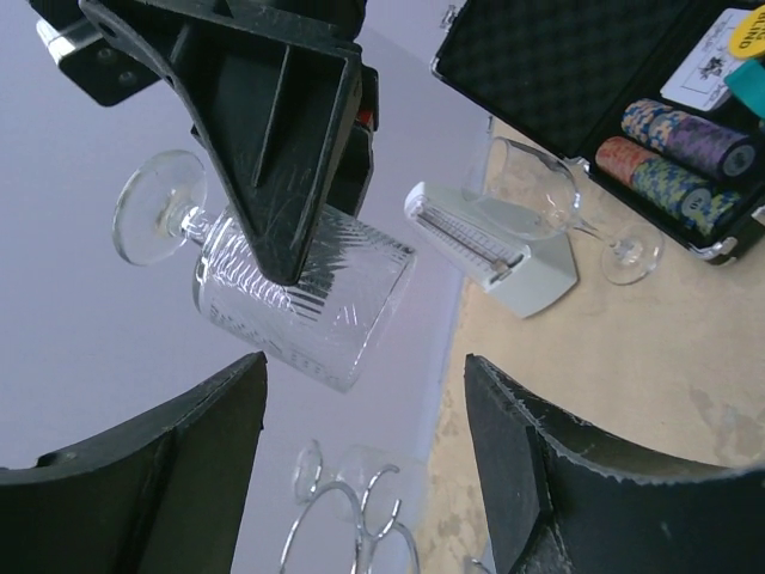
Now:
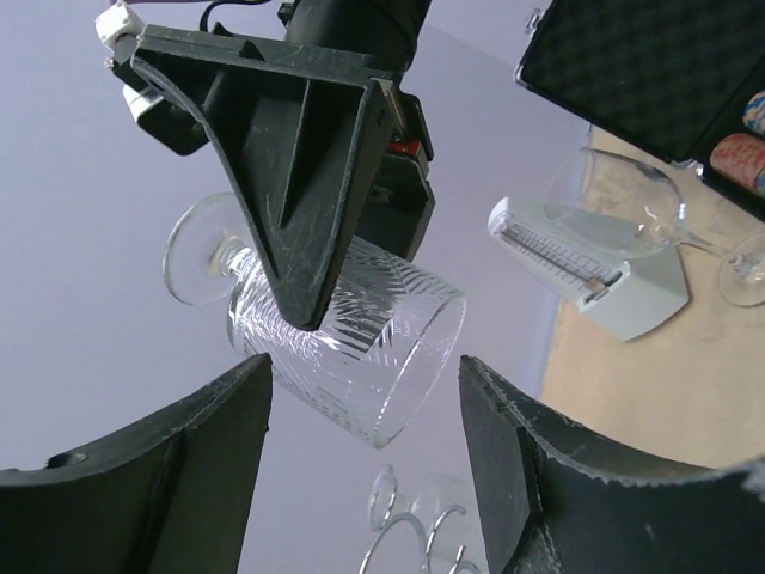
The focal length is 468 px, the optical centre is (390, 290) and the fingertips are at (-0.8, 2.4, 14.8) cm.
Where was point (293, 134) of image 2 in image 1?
[269, 97]
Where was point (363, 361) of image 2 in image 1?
[335, 319]
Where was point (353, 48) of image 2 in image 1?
[316, 16]
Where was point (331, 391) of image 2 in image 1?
[304, 347]
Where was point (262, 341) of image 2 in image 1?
[234, 300]
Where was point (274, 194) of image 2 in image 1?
[248, 153]
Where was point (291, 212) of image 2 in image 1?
[267, 172]
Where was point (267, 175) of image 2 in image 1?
[238, 134]
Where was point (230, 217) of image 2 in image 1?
[179, 176]
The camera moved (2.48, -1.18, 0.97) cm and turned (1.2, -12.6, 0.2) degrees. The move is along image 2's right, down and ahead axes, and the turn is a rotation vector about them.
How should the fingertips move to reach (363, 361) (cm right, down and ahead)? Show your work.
Match in image 1: (335, 319)
Lens distortion: small
Corrected for the turn = (335, 319) rotated by (-1.2, 12.6, -0.2) degrees = (438, 329)
Disparity in x = 438 − 363 = 75 px
Pixels from centre = 438 − 390 = 48 px
Depth = (focal length × move right − pixels from centre × move ahead) ÷ disparity = (468 × 2.48 − 48 × 0.97) ÷ 75 = (1160.64 − 46.56) ÷ 75 = 1114.08 ÷ 75 = 14.9 cm
Right of the camera = (x − centre x) × depth ÷ focal length = (363 − 390) × 14.9 ÷ 468 = -0.9 cm
Down from the camera = (y − centre y) × depth ÷ focal length = (361 − 290) × 14.9 ÷ 468 = 2.3 cm
Offset = (right, down, depth) − fingertips = (-0.9, 2.3, 14.9) − (-0.8, 2.4, 14.8) = (-0.1, -0.1, 0.1) cm
Between the fingers? yes
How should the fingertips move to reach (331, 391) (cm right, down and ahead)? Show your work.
Match in image 1: (304, 347)
Lens distortion: small
Corrected for the turn = (304, 347) rotated by (-1.2, 12.6, -0.2) degrees = (408, 356)
Disparity in x = 408 − 331 = 77 px
Pixels from centre = 408 − 390 = 18 px
Depth = (focal length × move right − pixels from centre × move ahead) ÷ disparity = (468 × 2.48 − 18 × 0.97) ÷ 77 = (1160.64 − 17.46) ÷ 77 = 1143.18 ÷ 77 = 14.8 cm
Right of the camera = (x − centre x) × depth ÷ focal length = (331 − 390) × 14.8 ÷ 468 = -1.9 cm
Down from the camera = (y − centre y) × depth ÷ focal length = (391 − 290) × 14.8 ÷ 468 = 3.2 cm
Offset = (right, down, depth) − fingertips = (-1.9, 3.2, 14.8) − (-0.8, 2.4, 14.8) = (-1.1, 0.8, 0.0) cm
Between the fingers? yes
